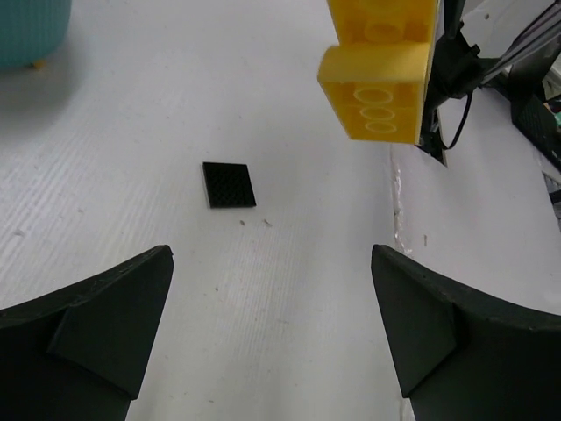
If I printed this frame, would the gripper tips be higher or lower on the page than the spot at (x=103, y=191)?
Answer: In the frame, the gripper tips appear lower than the spot at (x=103, y=191).
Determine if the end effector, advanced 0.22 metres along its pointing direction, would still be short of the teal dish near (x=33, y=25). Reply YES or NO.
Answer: NO
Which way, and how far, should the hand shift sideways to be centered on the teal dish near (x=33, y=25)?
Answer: The lateral offset of the teal dish near (x=33, y=25) from the gripper fingertips is 167 millimetres to the left.
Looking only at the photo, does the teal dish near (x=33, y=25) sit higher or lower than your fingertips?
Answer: The teal dish near (x=33, y=25) is higher in the photo.
